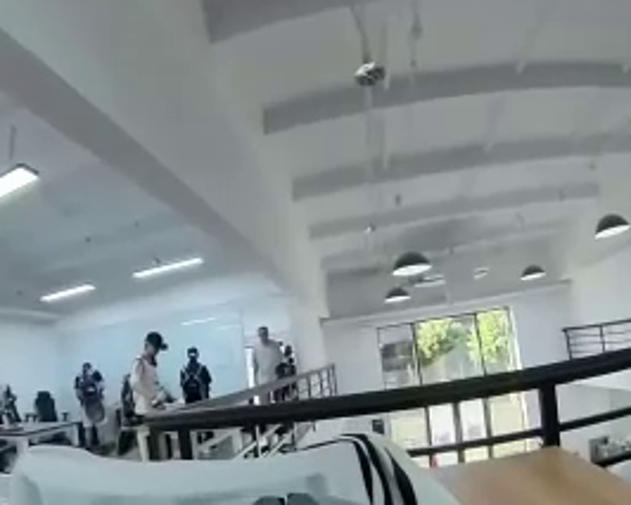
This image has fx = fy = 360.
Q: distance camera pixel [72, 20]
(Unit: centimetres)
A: approximately 109.0cm
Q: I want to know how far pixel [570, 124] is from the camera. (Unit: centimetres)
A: approximately 441.4cm
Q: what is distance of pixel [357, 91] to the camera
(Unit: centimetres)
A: approximately 369.2cm
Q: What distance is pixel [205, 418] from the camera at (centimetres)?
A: approximately 125.9cm
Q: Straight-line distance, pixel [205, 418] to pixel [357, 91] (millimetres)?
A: approximately 3478mm
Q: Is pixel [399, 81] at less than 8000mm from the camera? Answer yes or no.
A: yes
